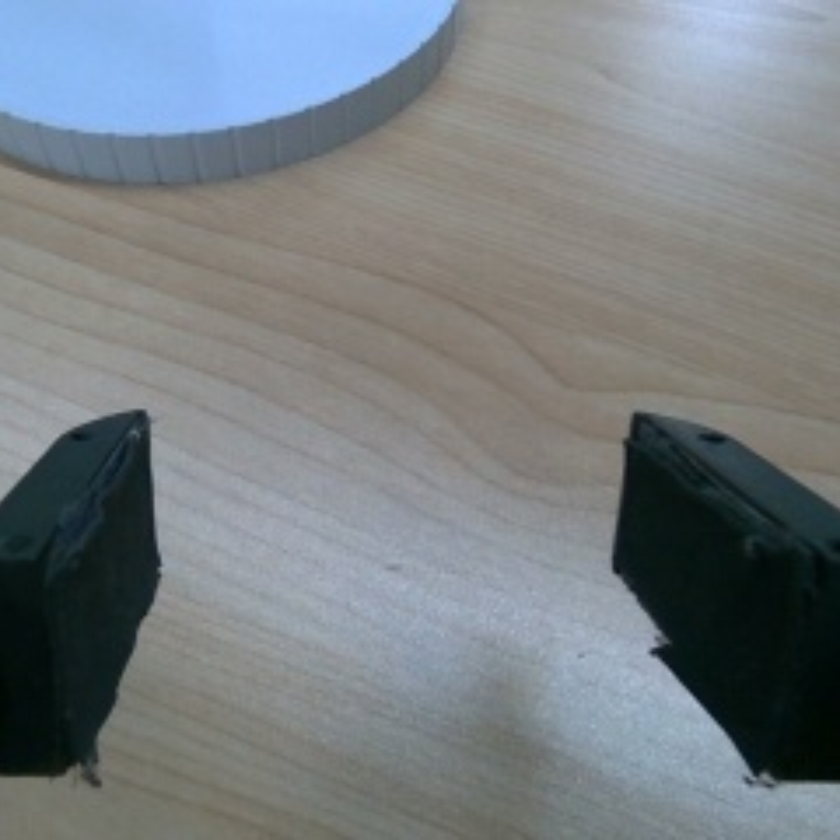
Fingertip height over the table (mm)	40
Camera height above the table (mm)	141
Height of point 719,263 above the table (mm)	0
